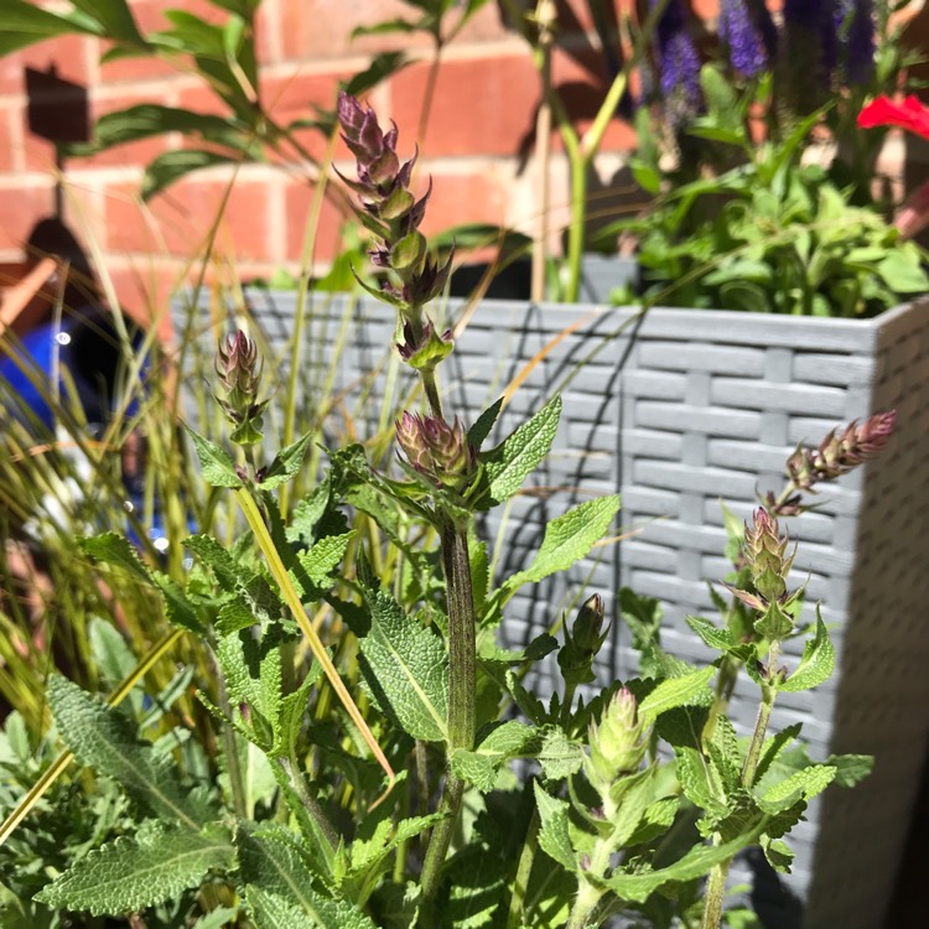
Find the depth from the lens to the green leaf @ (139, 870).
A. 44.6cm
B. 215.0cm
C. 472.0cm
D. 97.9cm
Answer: A
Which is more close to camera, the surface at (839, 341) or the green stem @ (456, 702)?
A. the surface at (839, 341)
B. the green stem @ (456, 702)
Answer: B
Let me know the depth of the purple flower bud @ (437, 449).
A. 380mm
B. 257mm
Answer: A
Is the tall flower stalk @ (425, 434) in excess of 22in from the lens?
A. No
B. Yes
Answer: A
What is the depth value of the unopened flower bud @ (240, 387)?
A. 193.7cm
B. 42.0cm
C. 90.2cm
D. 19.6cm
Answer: B
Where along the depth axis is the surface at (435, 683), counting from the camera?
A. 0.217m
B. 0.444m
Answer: B
